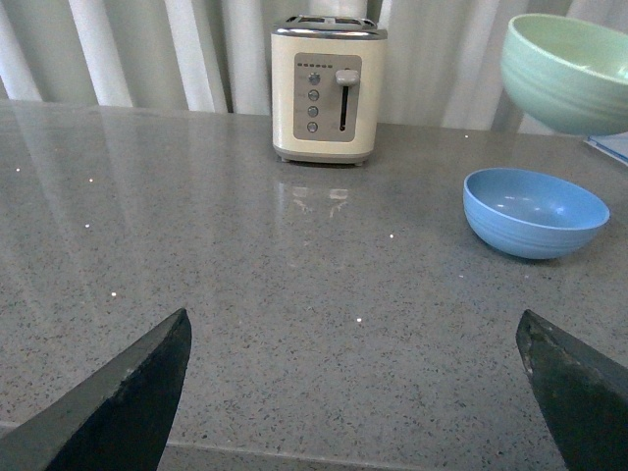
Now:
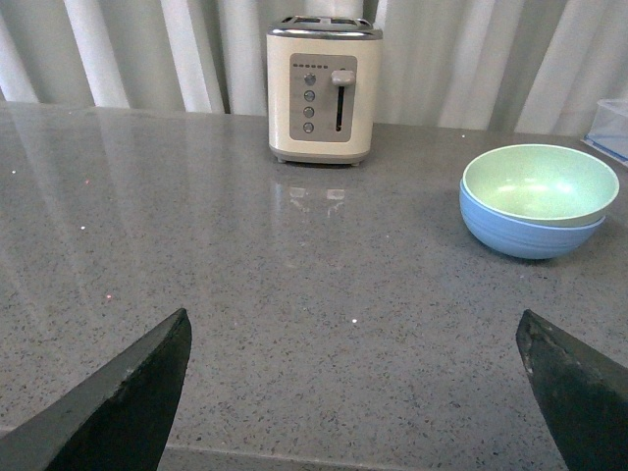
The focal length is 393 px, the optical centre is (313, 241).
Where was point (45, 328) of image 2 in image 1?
[50, 325]
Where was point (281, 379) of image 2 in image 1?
[286, 377]
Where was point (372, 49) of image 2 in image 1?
[376, 49]
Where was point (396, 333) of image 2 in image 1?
[401, 332]
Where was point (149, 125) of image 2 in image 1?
[152, 123]
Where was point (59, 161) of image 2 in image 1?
[63, 159]
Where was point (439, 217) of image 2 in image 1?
[442, 217]
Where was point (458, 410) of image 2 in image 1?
[463, 409]
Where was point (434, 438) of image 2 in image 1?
[439, 437]
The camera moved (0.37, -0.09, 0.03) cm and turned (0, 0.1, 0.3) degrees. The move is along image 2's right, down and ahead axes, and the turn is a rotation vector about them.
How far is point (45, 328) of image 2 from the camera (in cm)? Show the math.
Same point in image 1: (50, 325)
Lens distortion: small
With the camera's turn undone = (50, 325) rotated by (0, -0.1, -0.3) degrees = (49, 326)
Disparity in x = 49 - 45 = 4 px, too small to triangulate
Depth by eye ≈ 29.5 cm
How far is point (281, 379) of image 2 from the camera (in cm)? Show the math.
Same point in image 1: (286, 377)
Lens distortion: small
With the camera's turn undone = (286, 377) rotated by (0, -0.1, -0.3) degrees = (286, 377)
Disparity in x = 286 - 281 = 5 px, too small to triangulate
Depth by eye ≈ 26.2 cm
